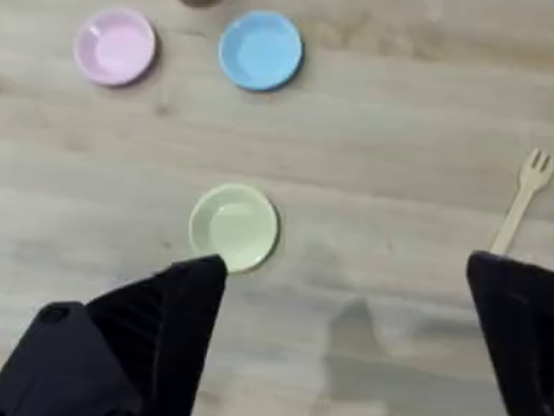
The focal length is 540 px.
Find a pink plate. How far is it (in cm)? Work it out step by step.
Position in the image: (115, 49)
Edge pixels: (75, 48), (156, 48)
Span in the image = 156 - 75 = 81 px
Actual span ~ 8.1 cm
Depth = focal length * actual span / span in the image = 540 * 8.1 / 81 = 54.0 cm
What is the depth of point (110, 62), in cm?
51.9
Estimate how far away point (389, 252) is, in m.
0.472
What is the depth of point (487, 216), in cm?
47.3
